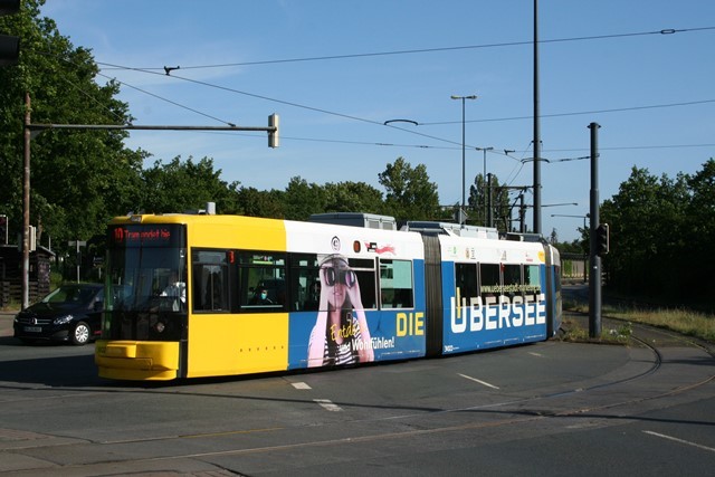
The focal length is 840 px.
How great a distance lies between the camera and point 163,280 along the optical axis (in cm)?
1386

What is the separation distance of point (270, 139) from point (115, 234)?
317 inches

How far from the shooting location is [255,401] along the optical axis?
42.4 ft

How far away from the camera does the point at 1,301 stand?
1531 inches

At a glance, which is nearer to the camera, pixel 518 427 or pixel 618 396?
pixel 518 427

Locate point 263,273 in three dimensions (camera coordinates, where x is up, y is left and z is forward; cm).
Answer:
(-62, 169, 1514)

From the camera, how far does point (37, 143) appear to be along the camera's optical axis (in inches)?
1592

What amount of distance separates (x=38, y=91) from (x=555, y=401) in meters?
32.0

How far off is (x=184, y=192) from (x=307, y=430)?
60.7 m

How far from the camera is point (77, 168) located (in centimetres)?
4131

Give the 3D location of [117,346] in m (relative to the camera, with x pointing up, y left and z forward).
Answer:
(-1.76, 3.88, 13.68)

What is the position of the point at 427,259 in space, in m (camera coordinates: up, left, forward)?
(-0.48, -1.59, 19.25)

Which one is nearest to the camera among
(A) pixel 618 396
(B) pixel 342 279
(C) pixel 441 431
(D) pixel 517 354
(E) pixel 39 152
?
(C) pixel 441 431

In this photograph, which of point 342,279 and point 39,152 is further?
point 39,152

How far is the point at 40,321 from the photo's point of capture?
71.4ft

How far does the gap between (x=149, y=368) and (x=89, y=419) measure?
243cm

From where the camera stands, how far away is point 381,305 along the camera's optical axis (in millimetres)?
17844

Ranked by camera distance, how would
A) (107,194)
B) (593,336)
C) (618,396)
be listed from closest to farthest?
(618,396) < (593,336) < (107,194)

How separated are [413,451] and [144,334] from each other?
6.05 metres

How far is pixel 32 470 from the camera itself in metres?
7.93

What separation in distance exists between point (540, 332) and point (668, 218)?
4728cm

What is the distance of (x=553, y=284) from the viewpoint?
2564 cm

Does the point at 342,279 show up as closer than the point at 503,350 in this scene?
Yes
